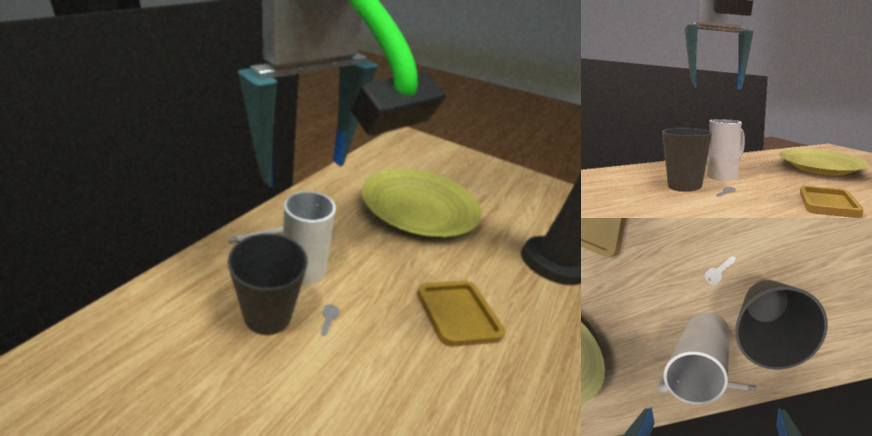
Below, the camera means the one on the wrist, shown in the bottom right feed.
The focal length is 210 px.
The front-to-back separation from pixel (722, 384) back to the key located at (718, 272) is 0.051 metres.
Comparing the cup located at (780, 325) with pixel (772, 398), the nearer to the camera is the cup located at (780, 325).
From the viewpoint, pixel (700, 254) is farther than pixel (803, 351) by approximately 0.049 metres.
Measured from the camera, the mug located at (699, 370) is 0.279 metres away.
The tray located at (589, 218) is at a depth of 0.259 metres.
The camera sees pixel (714, 249) at a depth of 0.271 metres.
The depth of pixel (859, 328) is 0.308 metres.
The z-distance from the camera to pixel (798, 399) is 0.817 metres.
